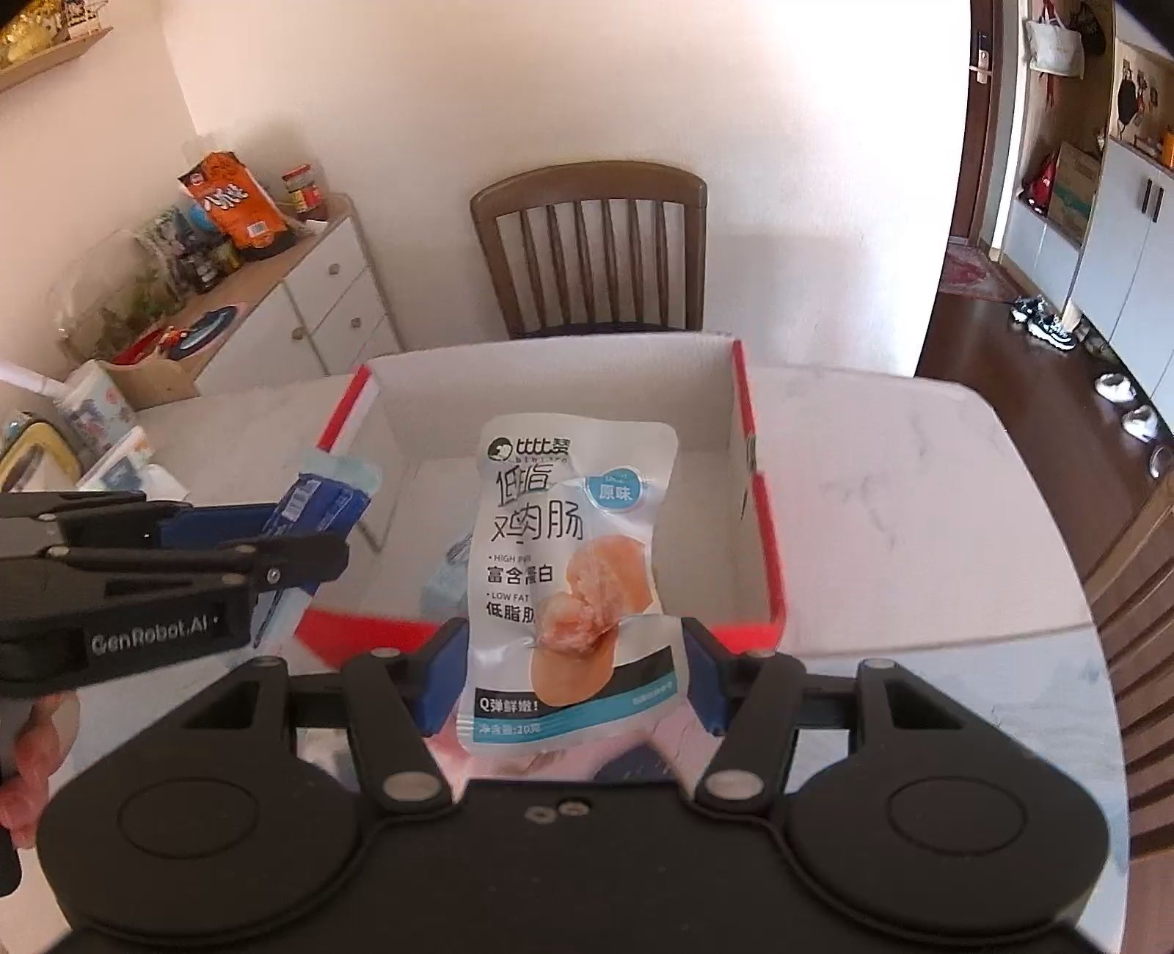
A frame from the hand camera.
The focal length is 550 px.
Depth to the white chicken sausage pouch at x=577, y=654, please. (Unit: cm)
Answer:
Somewhere near 14.2 centimetres.
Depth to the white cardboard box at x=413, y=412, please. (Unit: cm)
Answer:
Somewhere near 42.9 centimetres.
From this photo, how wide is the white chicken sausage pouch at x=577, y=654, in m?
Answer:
That'd be about 0.054 metres.
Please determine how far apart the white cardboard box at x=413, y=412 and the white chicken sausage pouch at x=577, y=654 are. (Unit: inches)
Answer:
The distance is about 13.3 inches.
